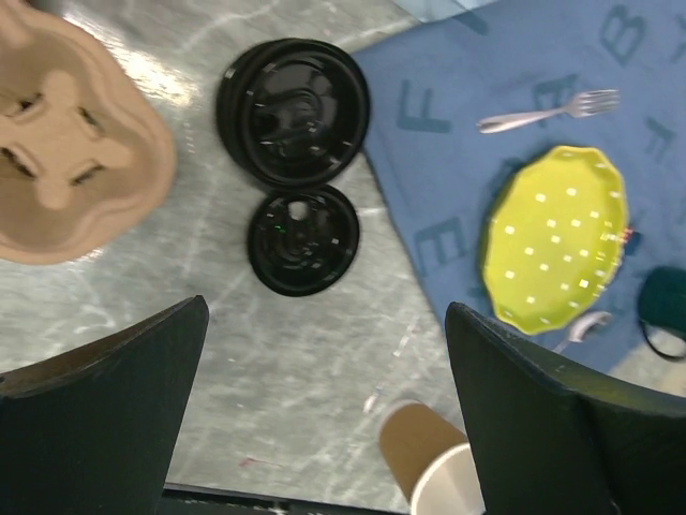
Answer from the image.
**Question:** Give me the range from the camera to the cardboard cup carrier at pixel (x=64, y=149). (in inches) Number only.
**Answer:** 9.1

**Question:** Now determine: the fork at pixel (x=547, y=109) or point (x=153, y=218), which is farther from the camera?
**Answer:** fork at pixel (x=547, y=109)

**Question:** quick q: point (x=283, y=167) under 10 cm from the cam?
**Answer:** no

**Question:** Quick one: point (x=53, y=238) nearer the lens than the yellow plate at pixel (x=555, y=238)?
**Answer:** yes

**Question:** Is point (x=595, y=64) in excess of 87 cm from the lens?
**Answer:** no

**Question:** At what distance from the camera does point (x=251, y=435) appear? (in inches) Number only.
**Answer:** 14.4

